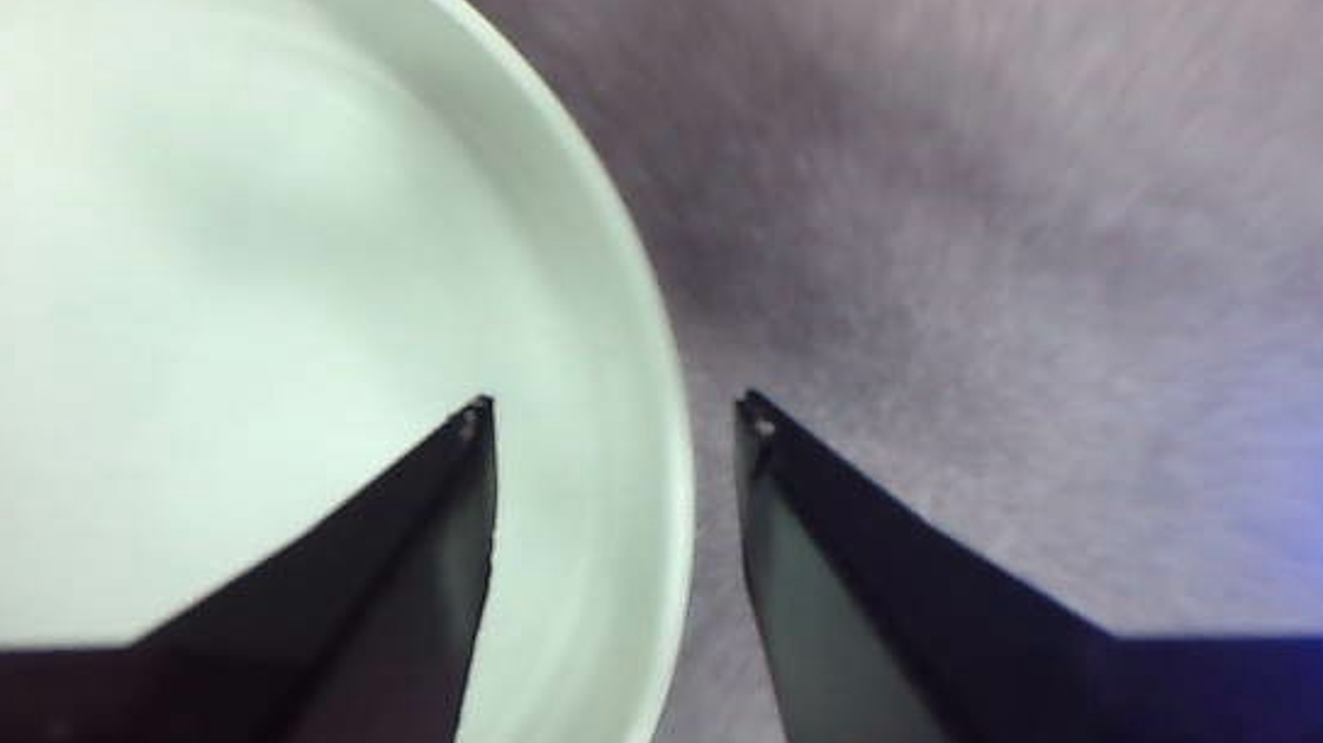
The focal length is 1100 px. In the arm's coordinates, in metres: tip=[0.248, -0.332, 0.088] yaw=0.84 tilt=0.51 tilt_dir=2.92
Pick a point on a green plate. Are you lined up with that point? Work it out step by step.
Green plate: pixel (201, 200)
Where the gripper would land: (741, 406)
Offset right in the image ≈ -0.103 m
Offset up in the image ≈ 0.039 m
Image right, in the arm's axes = (cos(yaw), sin(yaw)) = (cos(0.84), sin(0.84)) = (0.667, 0.745)
Image up, in the arm's axes = (-sin(yaw), cos(yaw)) = (-0.745, 0.667)
Move = offset right × image right + offset up × image up = -0.103 × (0.667, 0.745) + 0.039 × (-0.745, 0.667) = (-0.098, -0.051) m
Target = tip + move = (0.248, -0.332) + (-0.098, -0.051) = (0.150, -0.383) m
Distance to move = √((-0.098)² + (-0.051)²) = 0.110 m
Lined up (within 0.02 m)? 0.110 ≥ 0.02, so no
